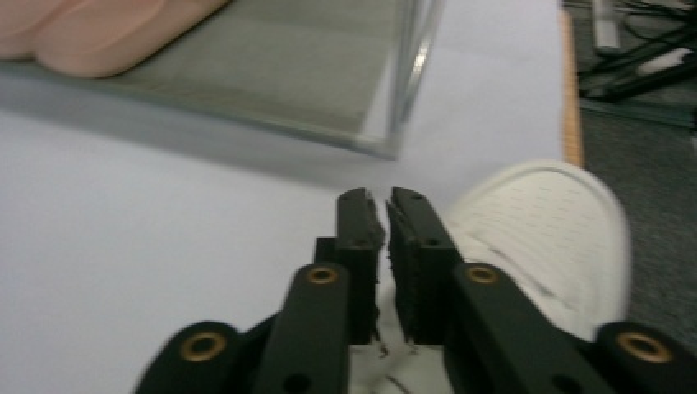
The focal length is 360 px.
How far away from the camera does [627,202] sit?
3.179 feet

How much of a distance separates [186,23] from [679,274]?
1155mm

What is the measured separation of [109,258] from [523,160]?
0.970 feet

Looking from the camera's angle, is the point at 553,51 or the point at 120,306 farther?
the point at 553,51

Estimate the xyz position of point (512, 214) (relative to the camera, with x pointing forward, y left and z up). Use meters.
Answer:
(0.168, -0.077, -0.008)

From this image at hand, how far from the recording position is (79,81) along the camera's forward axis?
316 mm

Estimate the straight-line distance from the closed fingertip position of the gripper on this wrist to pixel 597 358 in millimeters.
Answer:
67

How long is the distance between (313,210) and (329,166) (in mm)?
38

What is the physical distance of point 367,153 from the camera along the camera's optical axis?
269 mm

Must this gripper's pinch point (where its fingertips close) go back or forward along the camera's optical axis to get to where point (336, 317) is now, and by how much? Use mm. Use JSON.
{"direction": "back", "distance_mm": 53}

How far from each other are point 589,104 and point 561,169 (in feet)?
3.973

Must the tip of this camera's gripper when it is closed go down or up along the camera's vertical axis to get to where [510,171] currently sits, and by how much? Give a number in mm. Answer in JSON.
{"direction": "up", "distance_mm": 20}

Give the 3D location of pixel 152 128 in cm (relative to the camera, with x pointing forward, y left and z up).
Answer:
(29.3, 16.1, 5.6)

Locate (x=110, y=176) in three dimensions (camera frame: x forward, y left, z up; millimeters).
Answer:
(269, 179, 15)

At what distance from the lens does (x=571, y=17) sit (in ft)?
4.612

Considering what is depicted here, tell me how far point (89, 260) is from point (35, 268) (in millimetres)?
35

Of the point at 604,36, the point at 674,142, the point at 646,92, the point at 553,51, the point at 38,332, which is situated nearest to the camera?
the point at 38,332

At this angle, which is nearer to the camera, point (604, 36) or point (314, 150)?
point (314, 150)

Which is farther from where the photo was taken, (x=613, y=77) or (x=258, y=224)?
(x=613, y=77)

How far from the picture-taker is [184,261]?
231 mm

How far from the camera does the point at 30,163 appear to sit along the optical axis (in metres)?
0.278

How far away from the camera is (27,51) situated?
326mm

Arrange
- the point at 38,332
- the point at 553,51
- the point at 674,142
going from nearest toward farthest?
the point at 38,332
the point at 553,51
the point at 674,142

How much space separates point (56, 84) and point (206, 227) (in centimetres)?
22.6

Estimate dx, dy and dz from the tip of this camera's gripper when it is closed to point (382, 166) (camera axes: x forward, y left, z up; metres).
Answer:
(0.151, -0.016, 0.029)

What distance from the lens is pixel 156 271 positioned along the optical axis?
0.750 feet

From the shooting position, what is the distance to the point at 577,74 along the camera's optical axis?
122.2 centimetres
